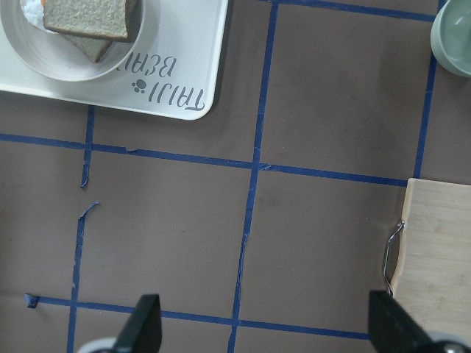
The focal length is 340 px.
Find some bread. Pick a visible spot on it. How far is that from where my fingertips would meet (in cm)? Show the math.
Where the fingertips would meet: at (262, 299), depth ~ 16.0 cm
Bread: at (90, 18), depth ~ 44.3 cm
Ahead = object depth - fingertip depth = 44.3 - 16.0 = 28.3 cm
Right of the fingertips ~ -20.1 cm
Down from the fingertips ~ -26.3 cm
Total distance = sqrt(ahead**2 + right**2 + down**2) = sqrt(28.3**2 + (-20.1)**2 + (-26.3)**2) = 43.5 cm
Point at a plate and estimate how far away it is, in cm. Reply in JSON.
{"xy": [48, 53], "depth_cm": 48.7}
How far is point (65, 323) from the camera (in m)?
0.52
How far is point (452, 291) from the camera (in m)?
0.49
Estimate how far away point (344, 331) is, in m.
0.52
